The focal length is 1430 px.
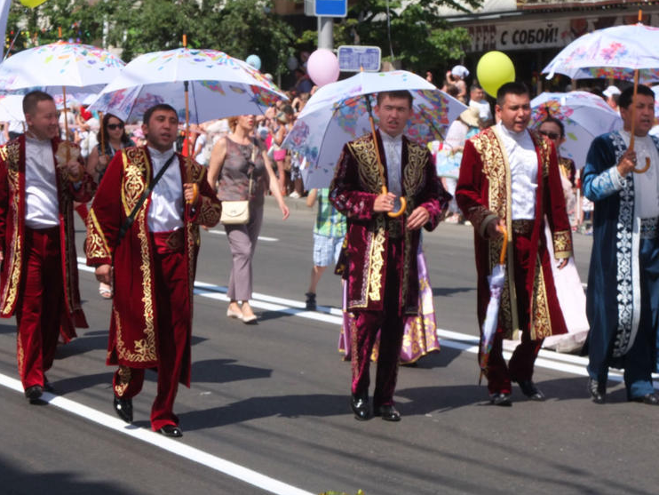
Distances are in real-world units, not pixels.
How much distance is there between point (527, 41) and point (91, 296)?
1871 centimetres

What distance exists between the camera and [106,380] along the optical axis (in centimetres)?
925

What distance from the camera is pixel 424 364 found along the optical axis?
32.8 feet

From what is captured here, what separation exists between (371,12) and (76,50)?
2300 cm

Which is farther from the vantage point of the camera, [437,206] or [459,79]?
[459,79]

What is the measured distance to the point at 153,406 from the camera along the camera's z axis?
7751 mm

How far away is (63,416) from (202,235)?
10610mm

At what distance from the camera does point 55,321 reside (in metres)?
8.99

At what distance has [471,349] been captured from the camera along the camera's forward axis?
10.5 meters

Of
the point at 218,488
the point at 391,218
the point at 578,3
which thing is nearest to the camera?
the point at 218,488

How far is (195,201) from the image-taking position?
25.1 ft

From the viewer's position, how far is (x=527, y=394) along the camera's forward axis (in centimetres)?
864

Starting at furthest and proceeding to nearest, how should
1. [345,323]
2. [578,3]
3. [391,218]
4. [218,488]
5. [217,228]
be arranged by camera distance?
[578,3] > [217,228] > [345,323] > [391,218] > [218,488]

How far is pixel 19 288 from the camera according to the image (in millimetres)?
8791

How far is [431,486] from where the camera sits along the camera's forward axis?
6.57m

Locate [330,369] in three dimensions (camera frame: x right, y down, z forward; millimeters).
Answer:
(9, 826, 9718)

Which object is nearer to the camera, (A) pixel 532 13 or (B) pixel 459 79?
(B) pixel 459 79

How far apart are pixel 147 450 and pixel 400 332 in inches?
64.7

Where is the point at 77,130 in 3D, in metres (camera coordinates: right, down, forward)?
(-3.99, -1.86, 22.70)

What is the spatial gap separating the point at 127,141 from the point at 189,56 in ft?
16.7

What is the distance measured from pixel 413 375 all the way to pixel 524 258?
63.4 inches

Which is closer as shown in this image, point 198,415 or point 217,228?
point 198,415

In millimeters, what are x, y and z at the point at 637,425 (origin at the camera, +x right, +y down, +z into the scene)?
(1698, 980, 7896)
